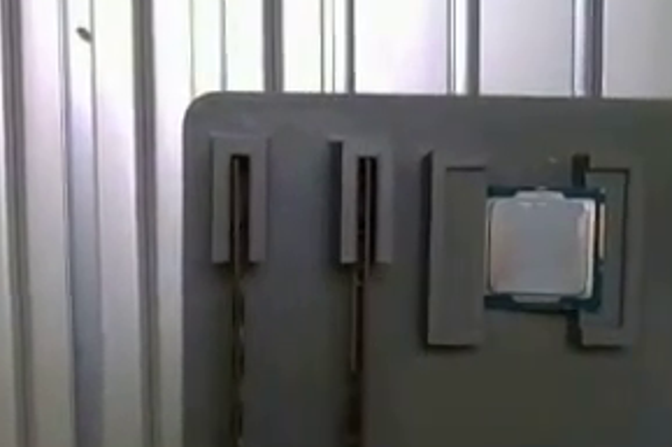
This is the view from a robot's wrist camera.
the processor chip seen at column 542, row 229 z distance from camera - 275 millimeters
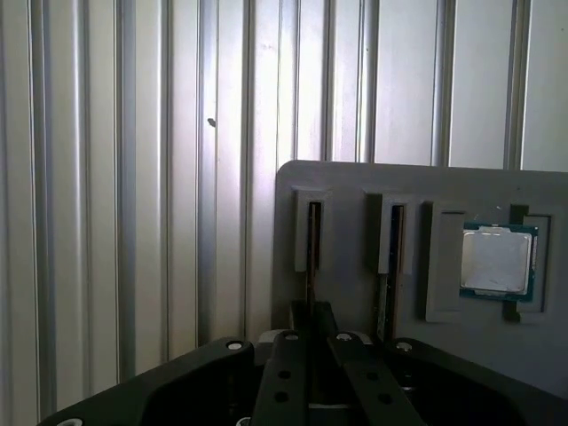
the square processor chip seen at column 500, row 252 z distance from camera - 166 millimeters
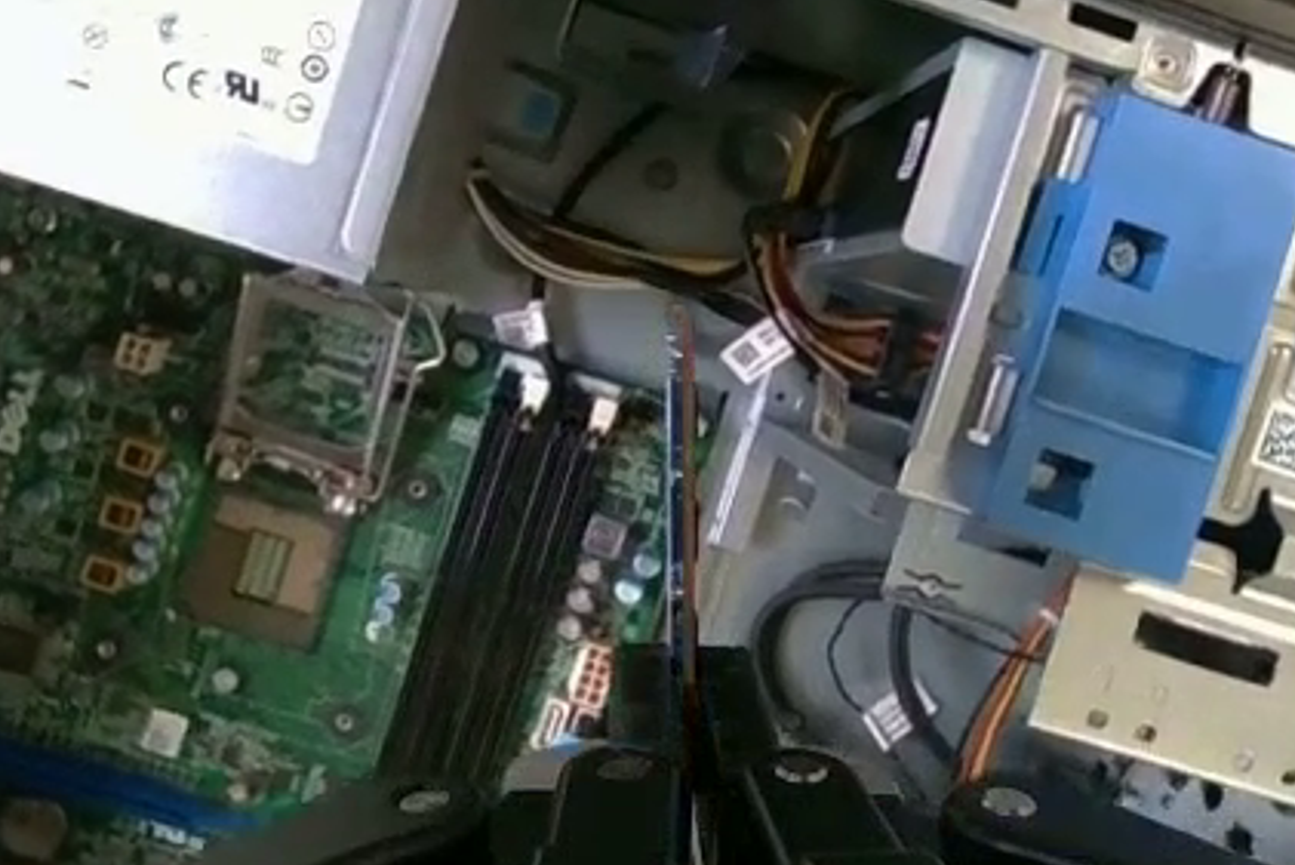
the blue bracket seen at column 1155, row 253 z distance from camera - 221 millimeters
